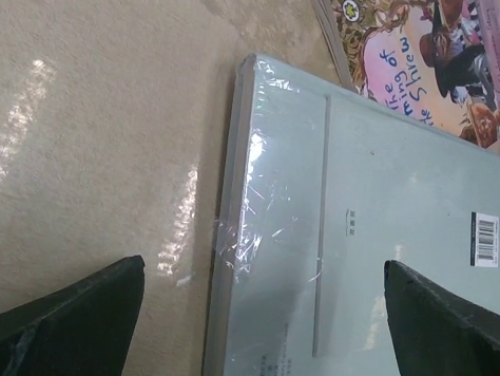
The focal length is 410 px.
### How big is the sideways gap from the hand to the white barcode label at <483, 224>, and which way?
(A) 0.13m to the right
(B) 0.13m to the left
A

### Would the white barcode label at <483, 224> remain out ahead of the end effector after it moves 0.04m forward?
(A) Yes
(B) No
A

